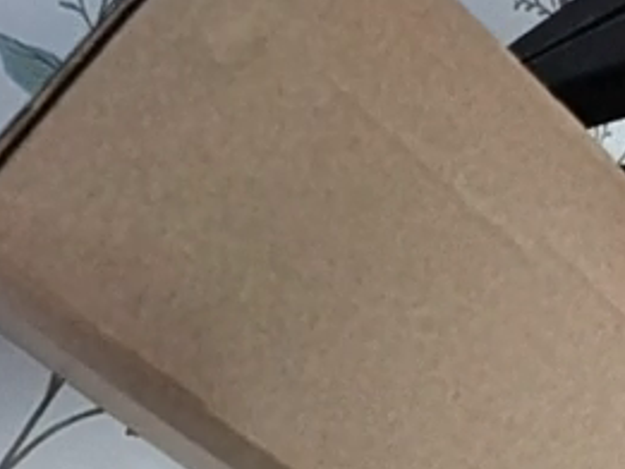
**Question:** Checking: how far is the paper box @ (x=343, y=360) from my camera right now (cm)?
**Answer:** 9.0 centimetres

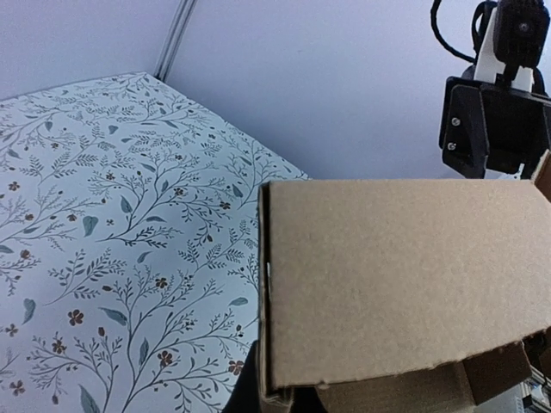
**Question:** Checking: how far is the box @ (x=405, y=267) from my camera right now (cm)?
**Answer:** 5.8 centimetres

